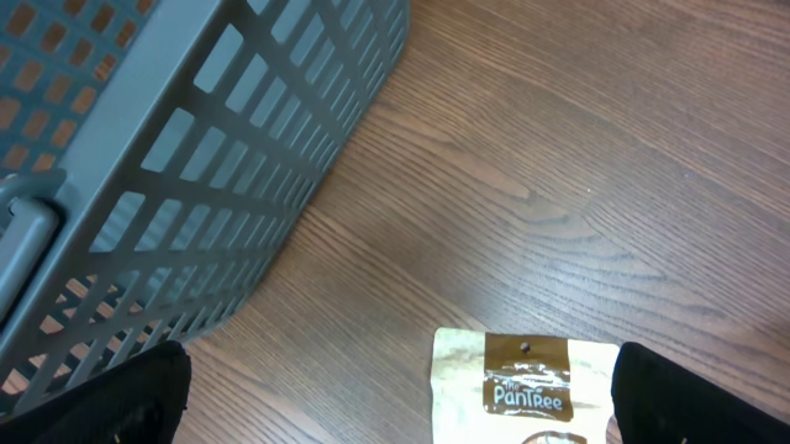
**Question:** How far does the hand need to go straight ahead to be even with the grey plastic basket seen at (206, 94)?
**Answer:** Roughly 3.6 in

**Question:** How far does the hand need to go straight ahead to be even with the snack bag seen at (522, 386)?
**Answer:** Roughly 6.7 in

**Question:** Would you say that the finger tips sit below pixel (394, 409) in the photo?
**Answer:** No

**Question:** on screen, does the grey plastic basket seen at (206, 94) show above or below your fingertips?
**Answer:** Above

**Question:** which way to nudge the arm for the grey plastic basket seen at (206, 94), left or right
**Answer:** Left

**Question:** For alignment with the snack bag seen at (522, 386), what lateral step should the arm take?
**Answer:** 4.2 in right

